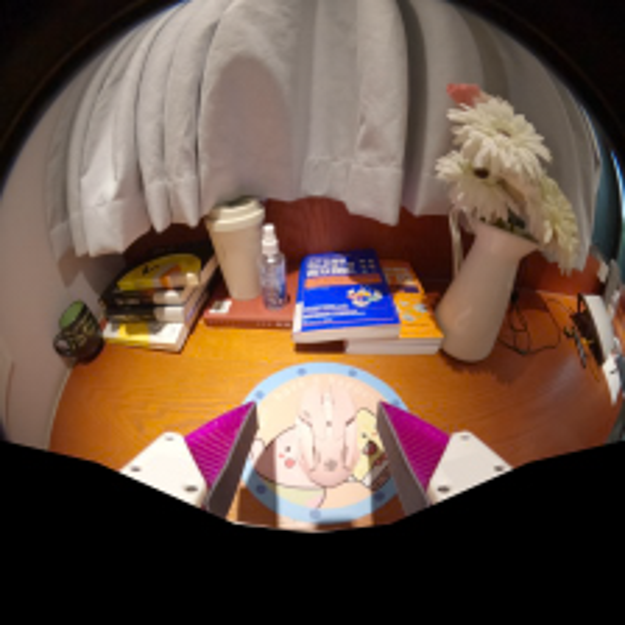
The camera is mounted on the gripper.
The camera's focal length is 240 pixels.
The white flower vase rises 20.3 cm from the table.
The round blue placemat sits 20.4 cm from the camera.
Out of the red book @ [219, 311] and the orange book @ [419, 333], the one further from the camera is the red book.
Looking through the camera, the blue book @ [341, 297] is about 36.8 cm away.
